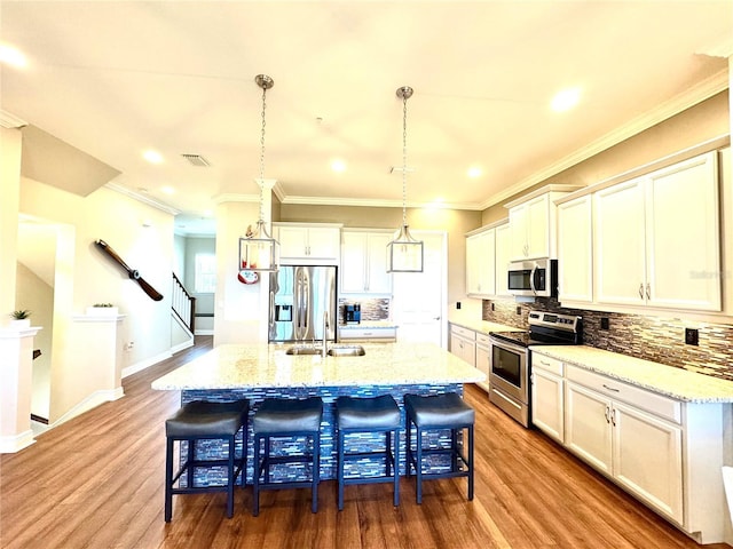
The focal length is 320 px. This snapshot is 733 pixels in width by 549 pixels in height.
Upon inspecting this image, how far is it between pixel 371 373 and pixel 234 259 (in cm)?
357

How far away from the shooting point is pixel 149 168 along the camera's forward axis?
3.96 m

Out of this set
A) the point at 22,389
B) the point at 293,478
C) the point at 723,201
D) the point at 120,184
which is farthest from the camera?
the point at 120,184

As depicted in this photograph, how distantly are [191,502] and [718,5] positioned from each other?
163 inches

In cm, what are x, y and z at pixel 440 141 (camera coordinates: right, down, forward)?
(72, -130, 314)

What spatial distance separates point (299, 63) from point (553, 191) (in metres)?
2.72

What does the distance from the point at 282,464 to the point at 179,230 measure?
7698 millimetres

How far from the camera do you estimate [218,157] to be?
11.8 feet

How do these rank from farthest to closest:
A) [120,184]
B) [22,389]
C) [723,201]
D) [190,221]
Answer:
[190,221], [120,184], [22,389], [723,201]

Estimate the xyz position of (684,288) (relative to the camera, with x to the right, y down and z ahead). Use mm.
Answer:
(2031, 92, 2070)

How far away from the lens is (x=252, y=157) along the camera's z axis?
3.58m

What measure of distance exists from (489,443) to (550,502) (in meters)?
0.84

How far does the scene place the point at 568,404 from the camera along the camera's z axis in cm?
272

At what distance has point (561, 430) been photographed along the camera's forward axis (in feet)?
9.18

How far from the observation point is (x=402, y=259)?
2631mm

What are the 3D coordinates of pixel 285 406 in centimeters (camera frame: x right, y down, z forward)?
(-54, 88, 216)

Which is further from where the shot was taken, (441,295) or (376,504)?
(441,295)

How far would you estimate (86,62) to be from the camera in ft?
6.75

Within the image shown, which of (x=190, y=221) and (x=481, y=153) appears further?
(x=190, y=221)

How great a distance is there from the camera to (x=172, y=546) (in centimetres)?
181

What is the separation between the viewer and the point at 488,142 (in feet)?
10.4

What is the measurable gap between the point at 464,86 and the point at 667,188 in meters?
1.53

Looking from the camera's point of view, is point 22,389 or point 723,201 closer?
point 723,201
